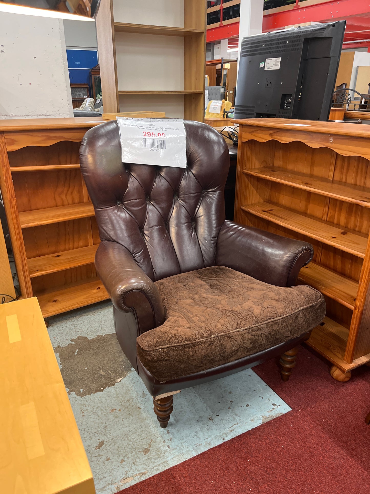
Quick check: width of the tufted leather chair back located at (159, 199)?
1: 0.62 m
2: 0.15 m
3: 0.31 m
1
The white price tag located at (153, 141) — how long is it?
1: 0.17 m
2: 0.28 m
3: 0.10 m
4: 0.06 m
2
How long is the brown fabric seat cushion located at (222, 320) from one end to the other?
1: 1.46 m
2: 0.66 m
2
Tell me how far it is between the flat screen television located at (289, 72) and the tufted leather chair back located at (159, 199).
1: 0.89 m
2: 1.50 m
1
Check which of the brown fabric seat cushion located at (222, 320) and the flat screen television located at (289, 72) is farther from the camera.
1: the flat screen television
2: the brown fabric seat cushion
1
